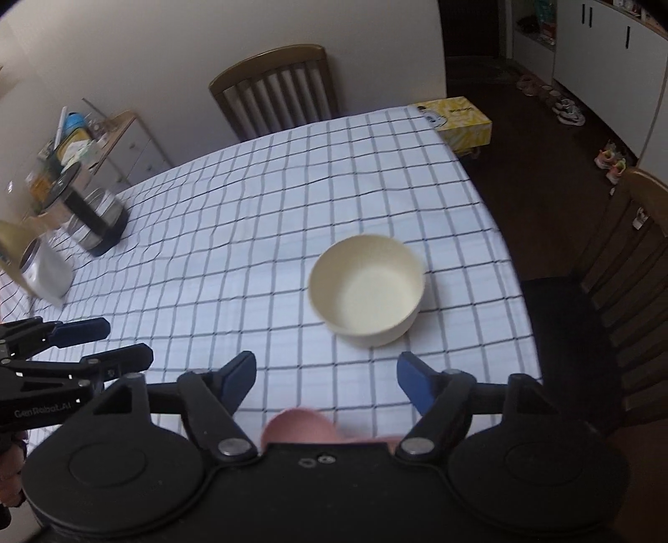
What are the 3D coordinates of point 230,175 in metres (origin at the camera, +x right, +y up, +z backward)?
(-0.184, 0.205, -0.543)

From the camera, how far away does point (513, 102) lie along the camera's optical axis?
1.652m

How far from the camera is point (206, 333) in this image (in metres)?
0.378

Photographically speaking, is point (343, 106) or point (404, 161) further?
point (343, 106)

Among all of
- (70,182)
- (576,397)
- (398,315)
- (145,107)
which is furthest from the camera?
(145,107)

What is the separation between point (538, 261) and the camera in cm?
106.4

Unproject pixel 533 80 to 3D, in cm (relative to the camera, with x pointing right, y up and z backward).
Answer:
(163.3, 161.6, -165.3)

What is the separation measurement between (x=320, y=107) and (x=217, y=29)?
1.762 ft

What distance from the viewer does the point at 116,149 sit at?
0.917 meters

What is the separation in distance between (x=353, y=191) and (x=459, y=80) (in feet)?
7.507

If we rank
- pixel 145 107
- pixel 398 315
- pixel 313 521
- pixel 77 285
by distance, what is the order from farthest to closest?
pixel 145 107 → pixel 77 285 → pixel 398 315 → pixel 313 521

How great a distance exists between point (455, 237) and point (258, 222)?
282 mm

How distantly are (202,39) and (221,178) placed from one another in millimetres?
801

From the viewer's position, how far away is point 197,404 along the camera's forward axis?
0.235 ft

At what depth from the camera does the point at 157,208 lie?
56.2 centimetres

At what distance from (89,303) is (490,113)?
2243mm

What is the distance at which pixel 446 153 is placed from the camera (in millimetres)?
437

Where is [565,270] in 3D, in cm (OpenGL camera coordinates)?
(98.3, 5.6, -101.3)

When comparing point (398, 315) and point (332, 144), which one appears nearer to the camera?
point (398, 315)

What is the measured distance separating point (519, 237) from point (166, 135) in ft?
5.314

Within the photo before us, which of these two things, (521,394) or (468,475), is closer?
(468,475)

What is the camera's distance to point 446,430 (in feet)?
0.204

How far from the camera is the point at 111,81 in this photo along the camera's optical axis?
0.850 meters
